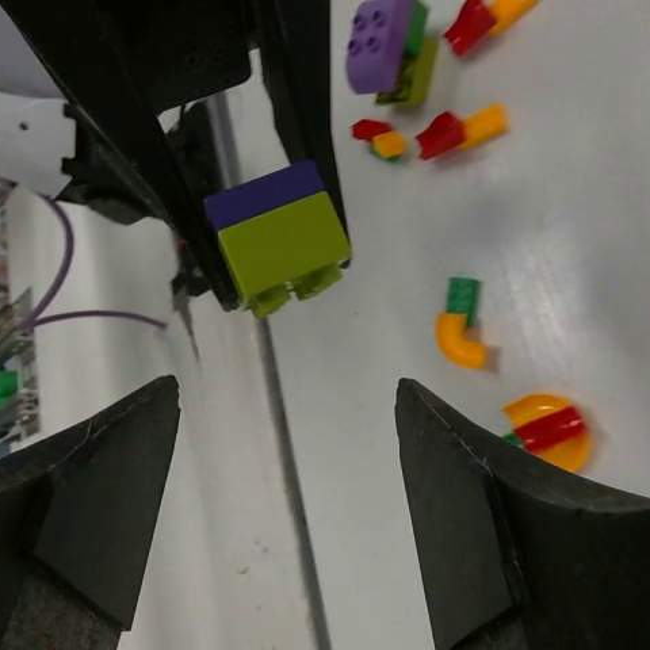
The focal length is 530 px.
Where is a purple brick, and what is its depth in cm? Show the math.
Position in the image: (382, 20)
Opposite edges: (352, 39), (402, 50)
Span in pixels = √((402 − 352)² + (50 − 39)²) = 51 px
Real span ≈ 3.4 cm
Depth = focal length × real span / span in pixels = 530 × 3.4 / 51 = 35.3 cm
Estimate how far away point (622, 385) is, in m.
0.28
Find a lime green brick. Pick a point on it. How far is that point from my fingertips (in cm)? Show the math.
Where the fingertips would meet: pixel (285, 388), depth ≈ 14.9 cm
Lime green brick: pixel (298, 237), depth ≈ 14.3 cm
Forward = object depth − fingertip depth = 14.3 − 14.9 = -0.6 cm
Right of the fingertips ≈ 0.4 cm
Down from the fingertips ≈ -4.1 cm
Distance = √(forward² + right² + down²) = √((-0.6)² + 0.4² + (-4.1)²) = 4.2 cm
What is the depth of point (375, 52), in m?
0.34
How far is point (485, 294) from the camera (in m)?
0.34
